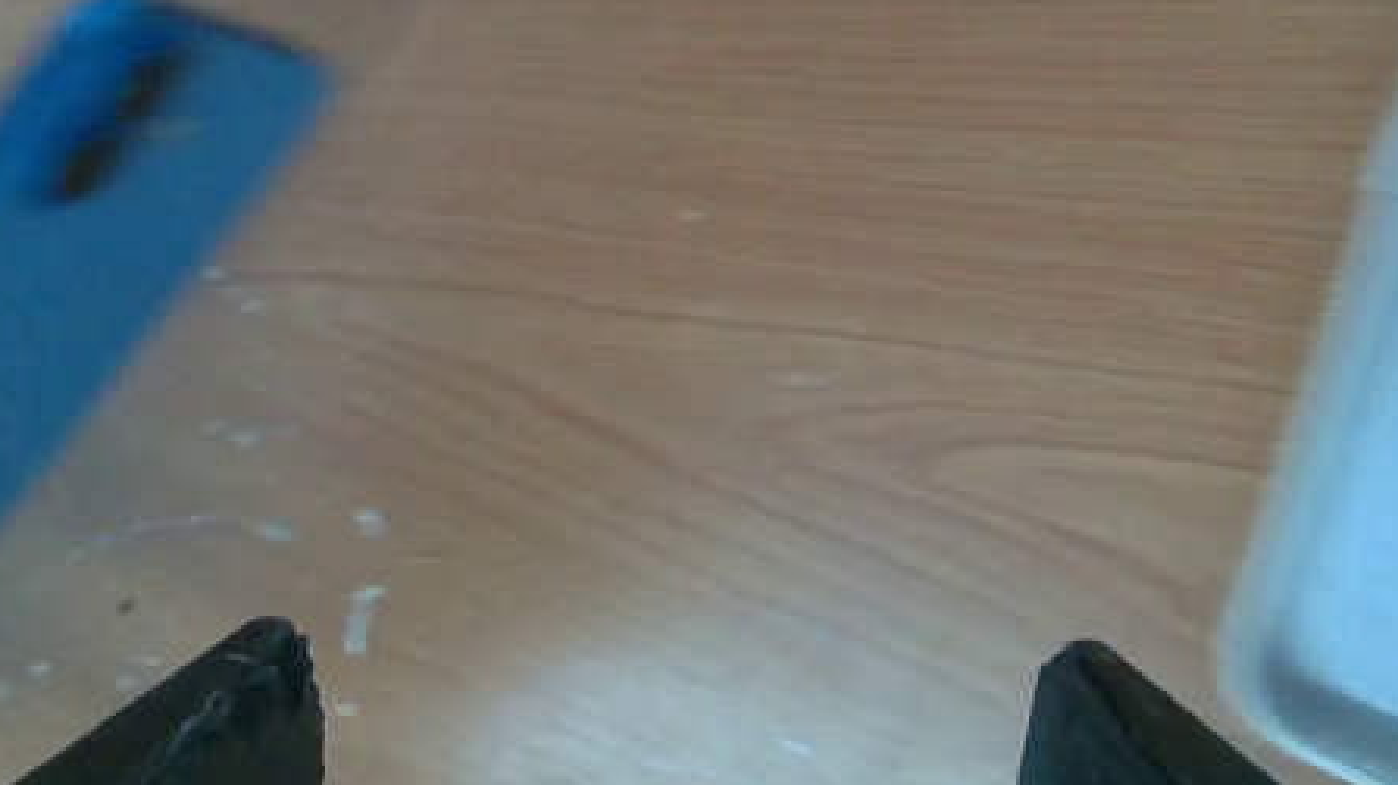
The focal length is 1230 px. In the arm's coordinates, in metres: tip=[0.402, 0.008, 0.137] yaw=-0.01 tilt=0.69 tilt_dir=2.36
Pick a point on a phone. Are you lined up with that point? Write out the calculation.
Phone: pixel (154, 117)
Where the gripper would land if lowered straight down: (1076, 436)
Gap right in the image ≈ -0.137 m
Gap up in the image ≈ 0.056 m
Image right, in the arm's axes = (cos(yaw), sin(yaw)) = (cos(-0.01), sin(-0.01)) = (1.000, -0.010)
Image up, in the arm's axes = (-sin(yaw), cos(yaw)) = (0.010, 1.000)
Move = gap right · image right + gap up · image up = -0.137 · (1.000, -0.010) + 0.056 · (0.010, 1.000) = (-0.136, 0.057) m
New position = tip + move = (0.402, 0.008) + (-0.136, 0.057) = (0.266, 0.065) m
Distance to move = √((-0.136)² + 0.057²) = 0.147 m
Lined up (within 0.02 m)? 0.147 ≥ 0.02, so no
